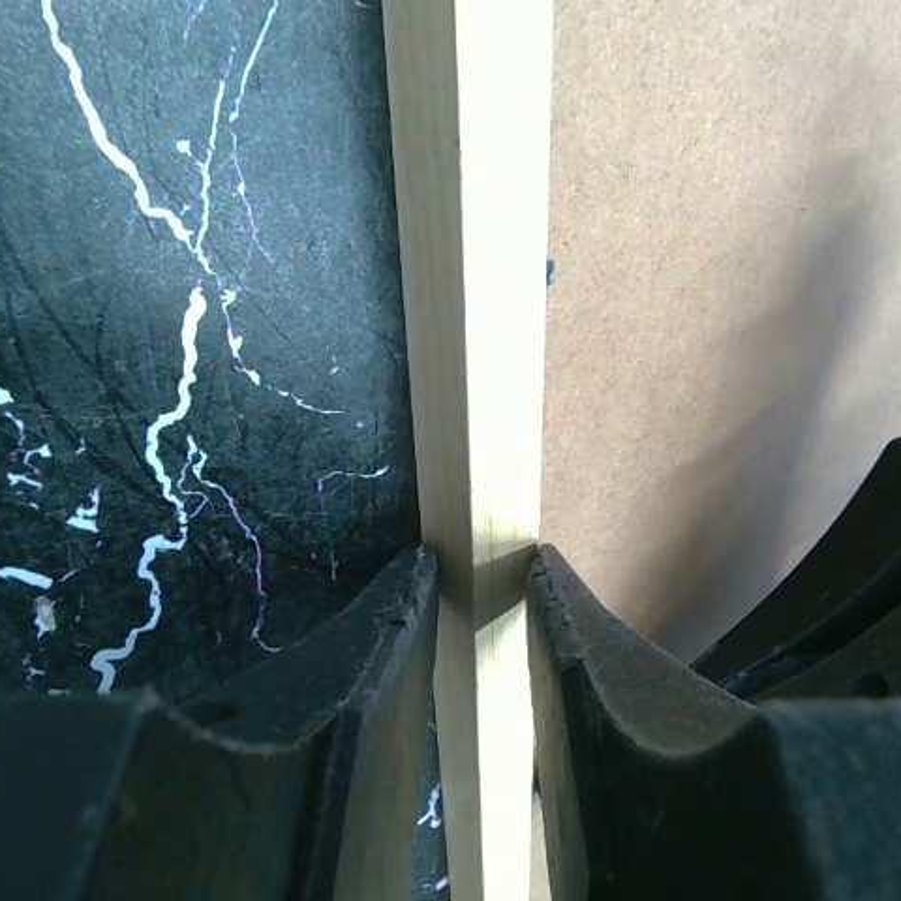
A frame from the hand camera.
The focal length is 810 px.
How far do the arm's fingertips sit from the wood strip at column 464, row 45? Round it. 9 centimeters
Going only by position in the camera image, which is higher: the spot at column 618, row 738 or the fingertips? the fingertips
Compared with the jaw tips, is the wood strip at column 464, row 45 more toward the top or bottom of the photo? top
